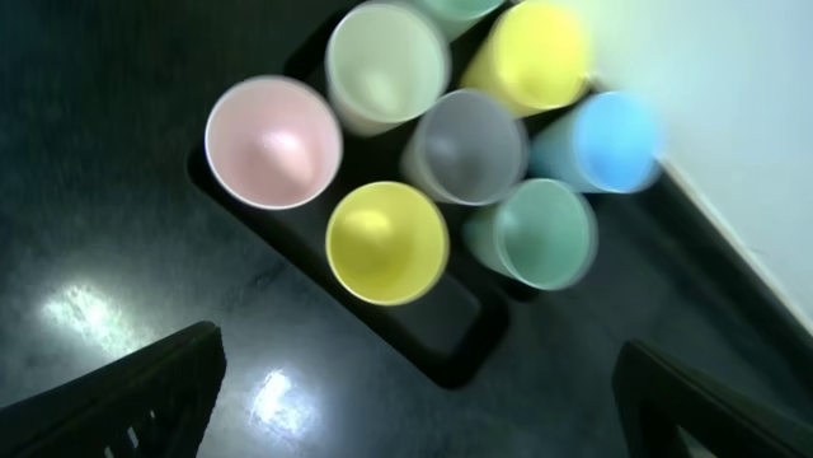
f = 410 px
If a printer prints this photo starting from its top edge, which of the yellow plastic cup @ column 388, row 234 or the pink cup @ column 272, row 127 gets printed first?
The pink cup.
Suppose the pink cup @ column 272, row 127 gets flicked horizontally so it crosses the whole picture before leaving. Does it go left or right?
Right.
